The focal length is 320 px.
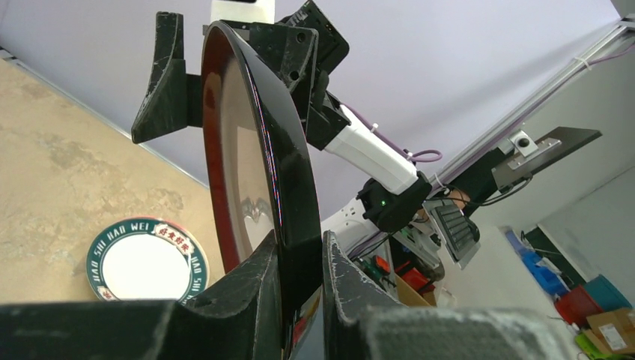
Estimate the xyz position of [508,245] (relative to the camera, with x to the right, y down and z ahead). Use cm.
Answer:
(161.2, 55.6, 277.5)

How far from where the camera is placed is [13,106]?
636mm

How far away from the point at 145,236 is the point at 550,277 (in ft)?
9.857

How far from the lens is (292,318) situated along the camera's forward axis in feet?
0.374

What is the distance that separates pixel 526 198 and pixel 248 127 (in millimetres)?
3180

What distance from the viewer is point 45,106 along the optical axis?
0.685 meters

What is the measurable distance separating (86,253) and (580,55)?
1.009 meters

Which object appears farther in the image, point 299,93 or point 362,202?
point 362,202

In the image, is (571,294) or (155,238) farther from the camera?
(571,294)

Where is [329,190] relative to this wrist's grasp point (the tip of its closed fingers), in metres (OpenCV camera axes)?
(0.028, 0.001, 0.773)

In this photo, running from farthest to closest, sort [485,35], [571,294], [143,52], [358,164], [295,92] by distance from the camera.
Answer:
[571,294] > [143,52] > [485,35] > [358,164] > [295,92]

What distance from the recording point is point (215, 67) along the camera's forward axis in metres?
0.208

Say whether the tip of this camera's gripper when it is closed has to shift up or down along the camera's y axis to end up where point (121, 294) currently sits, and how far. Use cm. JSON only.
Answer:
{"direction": "down", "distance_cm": 15.7}

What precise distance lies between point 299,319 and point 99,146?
2.573ft

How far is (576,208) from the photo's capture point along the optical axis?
272.2cm

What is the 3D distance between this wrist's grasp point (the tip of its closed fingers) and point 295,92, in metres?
0.175

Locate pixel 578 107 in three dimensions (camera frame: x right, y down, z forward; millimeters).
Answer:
(1897, -544, 2360)

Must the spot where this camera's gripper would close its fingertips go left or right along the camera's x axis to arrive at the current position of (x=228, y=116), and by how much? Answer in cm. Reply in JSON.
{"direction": "left", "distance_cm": 5.9}

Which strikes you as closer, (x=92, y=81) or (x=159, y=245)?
(x=159, y=245)

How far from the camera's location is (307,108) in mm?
304

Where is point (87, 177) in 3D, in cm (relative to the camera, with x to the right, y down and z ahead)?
(-47.1, -0.8, 64.4)

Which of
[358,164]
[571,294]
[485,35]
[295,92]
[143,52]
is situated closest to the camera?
[295,92]

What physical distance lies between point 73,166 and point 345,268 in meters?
0.742

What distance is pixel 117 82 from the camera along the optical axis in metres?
0.782

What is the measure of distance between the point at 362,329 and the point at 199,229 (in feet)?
2.584

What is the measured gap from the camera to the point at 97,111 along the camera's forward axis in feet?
2.697

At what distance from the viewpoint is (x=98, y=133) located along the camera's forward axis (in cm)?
73.8
